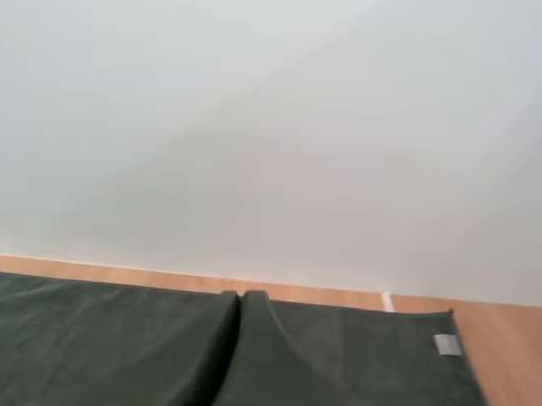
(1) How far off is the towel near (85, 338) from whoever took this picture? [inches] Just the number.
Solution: 18.0
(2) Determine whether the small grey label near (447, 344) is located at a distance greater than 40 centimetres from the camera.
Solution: Yes
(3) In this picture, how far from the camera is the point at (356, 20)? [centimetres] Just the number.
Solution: 41.4
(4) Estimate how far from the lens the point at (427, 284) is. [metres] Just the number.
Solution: 0.560
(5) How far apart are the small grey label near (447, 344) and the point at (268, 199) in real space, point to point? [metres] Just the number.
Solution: 0.296
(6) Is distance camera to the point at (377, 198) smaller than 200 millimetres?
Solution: No
